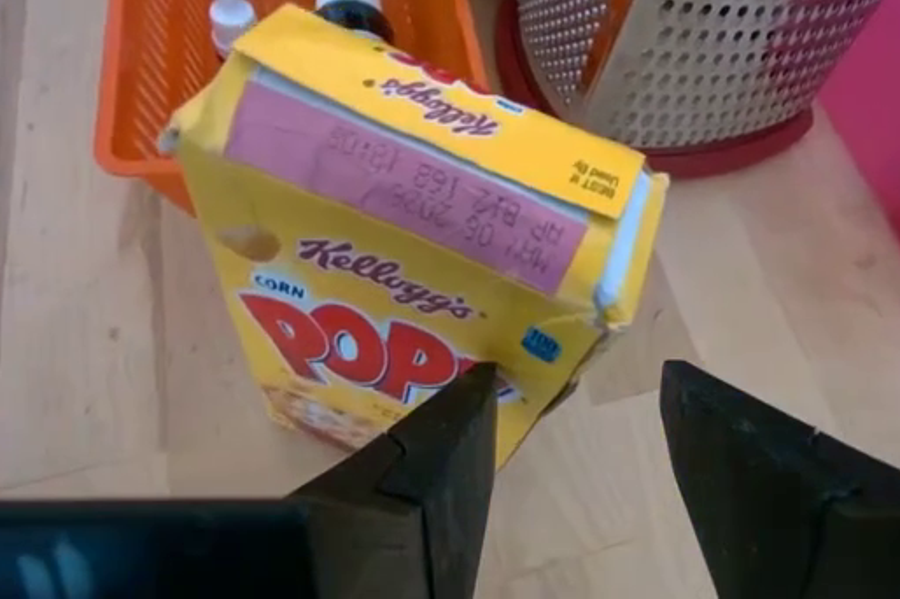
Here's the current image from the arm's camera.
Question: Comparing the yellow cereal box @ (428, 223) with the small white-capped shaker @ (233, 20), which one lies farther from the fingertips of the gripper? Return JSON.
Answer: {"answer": "small white-capped shaker"}

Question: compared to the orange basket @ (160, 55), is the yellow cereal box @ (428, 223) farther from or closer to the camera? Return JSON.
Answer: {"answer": "closer"}

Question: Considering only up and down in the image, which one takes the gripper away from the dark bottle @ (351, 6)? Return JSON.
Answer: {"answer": "down"}

